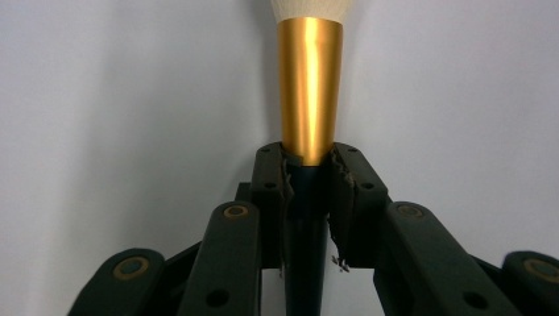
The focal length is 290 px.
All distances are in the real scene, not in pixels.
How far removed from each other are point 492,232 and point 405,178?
0.140ft

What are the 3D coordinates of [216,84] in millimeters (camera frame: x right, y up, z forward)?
(-24, 29, 111)

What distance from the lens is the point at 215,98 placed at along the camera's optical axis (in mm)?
112

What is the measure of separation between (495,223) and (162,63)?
14.7 cm

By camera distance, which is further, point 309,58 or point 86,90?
point 86,90

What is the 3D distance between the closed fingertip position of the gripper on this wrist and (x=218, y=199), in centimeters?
3.6

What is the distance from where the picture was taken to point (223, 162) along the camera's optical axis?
114mm

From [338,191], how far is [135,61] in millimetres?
92

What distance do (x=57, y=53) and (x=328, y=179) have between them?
0.115m

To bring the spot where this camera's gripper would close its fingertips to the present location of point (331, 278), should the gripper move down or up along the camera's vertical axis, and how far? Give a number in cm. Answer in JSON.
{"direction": "down", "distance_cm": 4.2}

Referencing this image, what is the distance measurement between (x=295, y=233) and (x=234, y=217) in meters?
0.028

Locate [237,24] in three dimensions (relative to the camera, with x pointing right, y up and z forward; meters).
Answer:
(-0.016, 0.051, 0.109)

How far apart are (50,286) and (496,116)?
19.5 cm

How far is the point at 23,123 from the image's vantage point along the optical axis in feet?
0.374

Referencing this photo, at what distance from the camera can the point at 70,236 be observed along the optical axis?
0.118m

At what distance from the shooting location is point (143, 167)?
115 millimetres

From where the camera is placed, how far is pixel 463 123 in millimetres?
111

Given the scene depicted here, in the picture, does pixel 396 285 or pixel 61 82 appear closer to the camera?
pixel 396 285

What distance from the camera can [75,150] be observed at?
115 millimetres

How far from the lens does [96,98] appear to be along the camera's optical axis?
4.43 inches

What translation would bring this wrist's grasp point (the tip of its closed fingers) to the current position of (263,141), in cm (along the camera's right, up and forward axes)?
(-1.6, 1.4, 0.0)

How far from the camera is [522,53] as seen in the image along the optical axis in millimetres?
109

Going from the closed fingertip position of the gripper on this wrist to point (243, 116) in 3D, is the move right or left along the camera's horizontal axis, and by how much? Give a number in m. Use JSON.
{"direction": "left", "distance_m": 0.024}

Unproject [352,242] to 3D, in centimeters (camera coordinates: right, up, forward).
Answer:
(1.9, -2.2, 7.5)

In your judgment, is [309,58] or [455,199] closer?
[309,58]
